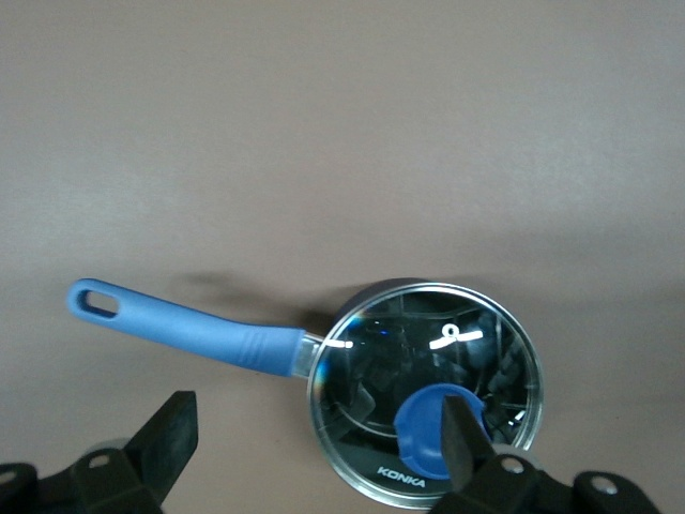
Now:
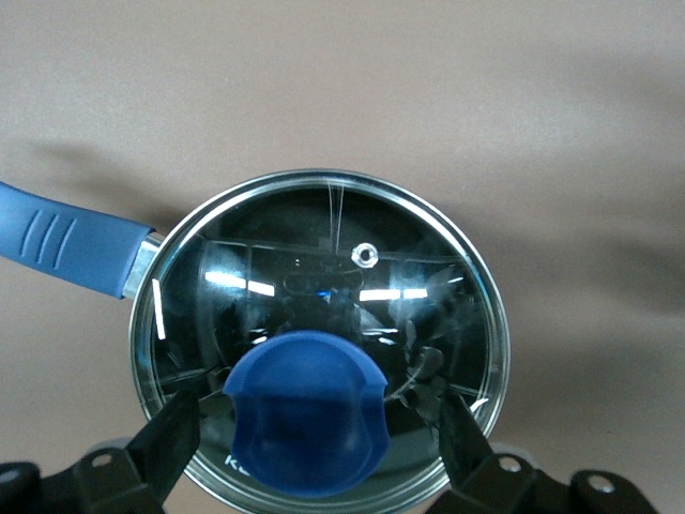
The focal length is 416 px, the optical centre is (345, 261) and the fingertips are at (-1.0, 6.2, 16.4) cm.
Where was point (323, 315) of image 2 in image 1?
[432, 370]
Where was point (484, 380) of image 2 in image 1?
[529, 395]
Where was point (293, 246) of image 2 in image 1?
[401, 330]
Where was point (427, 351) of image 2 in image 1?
[493, 385]
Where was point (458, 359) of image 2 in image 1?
[512, 386]
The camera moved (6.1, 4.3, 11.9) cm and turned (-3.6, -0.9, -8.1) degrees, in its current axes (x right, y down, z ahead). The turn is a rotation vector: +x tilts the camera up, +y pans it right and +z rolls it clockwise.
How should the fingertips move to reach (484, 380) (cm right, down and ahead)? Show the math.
In image 1: (529, 395)
Lens distortion: small, but the parallax is too slight for a reliable depth
Depth ≈ 18.9 cm
Right of the camera = (x − centre x) × depth ÷ focal length = (484 − 345) × 18.9 ÷ 416 = 6.3 cm
Down from the camera = (y − centre y) × depth ÷ focal length = (380 − 261) × 18.9 ÷ 416 = 5.4 cm
Offset = (right, down, depth) − fingertips = (6.3, 5.4, 18.9) − (-1.0, 6.2, 16.4) = (7.3, -0.8, 2.5) cm
Would closing now pinch that exact spot? no
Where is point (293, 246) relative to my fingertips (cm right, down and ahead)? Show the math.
In image 1: (401, 330)
Lens distortion: small
With the camera's turn undone = (401, 330) rotated by (3.6, 0.9, 8.1) degrees = (399, 311)
Disparity in x = 399 − 293 = 106 px
Pixels from centre = 399 − 345 = 54 px
Depth = (focal length × move right − pixels from centre × move ahead) ÷ disparity = (416 × 6.1 − 54 × 11.9) ÷ 106 = (2537.6 − 642.6) ÷ 106 = 1895 ÷ 106 = 17.9 cm
Right of the camera = (x − centre x) × depth ÷ focal length = (293 − 345) × 17.9 ÷ 416 = -2.2 cm
Down from the camera = (y − centre y) × depth ÷ focal length = (246 − 261) × 17.9 ÷ 416 = -0.6 cm
Offset = (right, down, depth) − fingertips = (-2.2, -0.6, 17.9) − (-1.0, 6.2, 16.4) = (-1.2, -6.8, 1.5) cm
Would closing now pinch that exact spot? no
